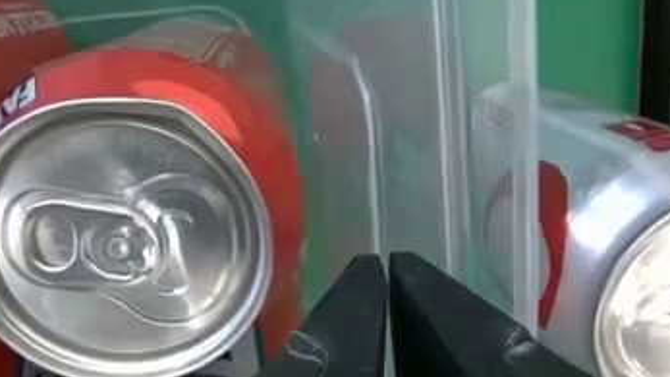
Question: which is nearer, the spot at (153, 184) or the spot at (340, 350)
Answer: the spot at (340, 350)

Question: how far is it the spot at (153, 184) to the spot at (636, 250)
Answer: 9.2 cm

Question: is the spot at (587, 126) further away than 20 cm from cam
Answer: no

Question: From the camera's point of view, is the spot at (107, 188) or the spot at (56, 33) farther away?
Answer: the spot at (56, 33)

Question: From this vantage point, how far off is the spot at (236, 321)?
Answer: 11.1 cm

Question: Give me the depth of the spot at (636, 250).
Answer: 12.1 cm

Question: Now find how far the spot at (107, 188) is from the spot at (56, 33).
Answer: 10.0 cm

Question: What's the straight distance from the spot at (236, 321) over to the spot at (587, 126)?
Answer: 10.2 cm

